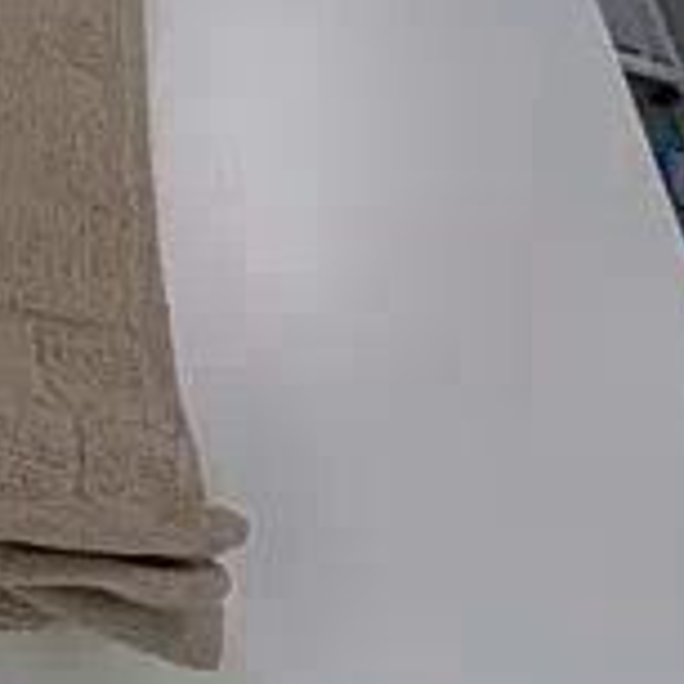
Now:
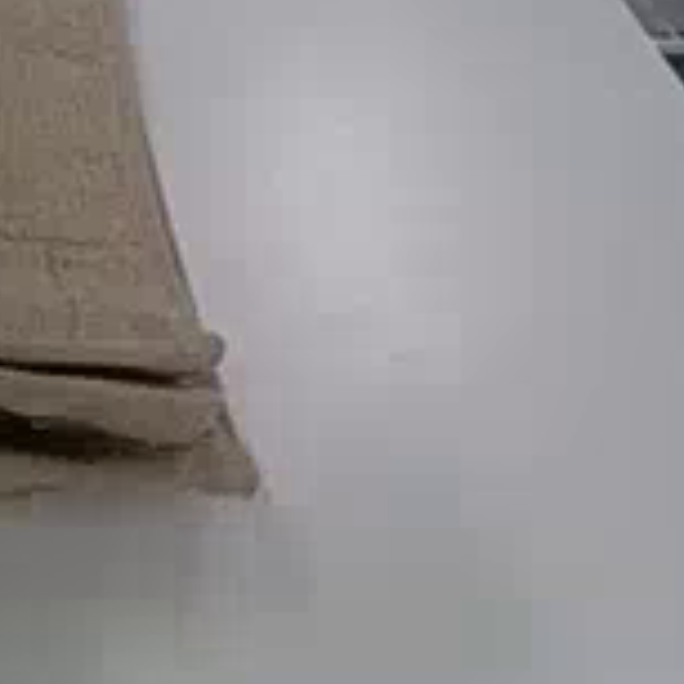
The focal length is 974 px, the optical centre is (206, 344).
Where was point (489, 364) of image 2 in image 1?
[410, 366]
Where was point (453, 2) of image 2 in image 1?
out of view
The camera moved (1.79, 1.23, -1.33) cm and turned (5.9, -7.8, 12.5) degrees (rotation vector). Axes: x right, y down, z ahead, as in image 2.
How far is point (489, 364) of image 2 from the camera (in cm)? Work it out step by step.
Same point in image 1: (410, 366)
Lens distortion: small
Corrected for the turn = (410, 366) rotated by (-5.9, 7.8, -12.5) degrees = (565, 407)
Parallax in x = 565 - 489 = 76 px
Pixels from centre = 565 - 206 = 359 px
Depth = (focal length · move right - pixels from centre · move ahead) / parallax = (974 · 1.79 - 359 · (-1.33)) / 76 = (1743.46 - (-477.47)) / 76 = 2220.93 / 76 = 29.2 cm
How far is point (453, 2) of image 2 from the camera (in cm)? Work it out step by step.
Same point in image 1: out of view, so can't triangulate
Estimated depth ≈ 40.9 cm
